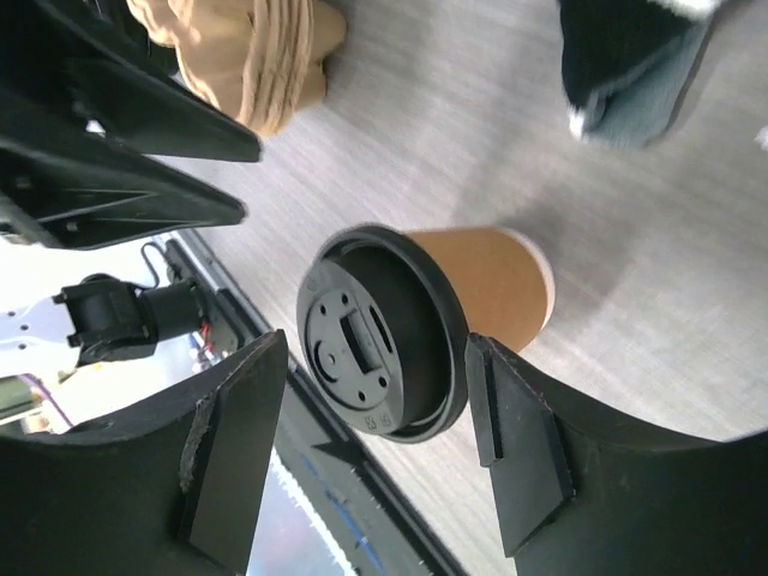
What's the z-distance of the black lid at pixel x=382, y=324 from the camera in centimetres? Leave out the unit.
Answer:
16.2
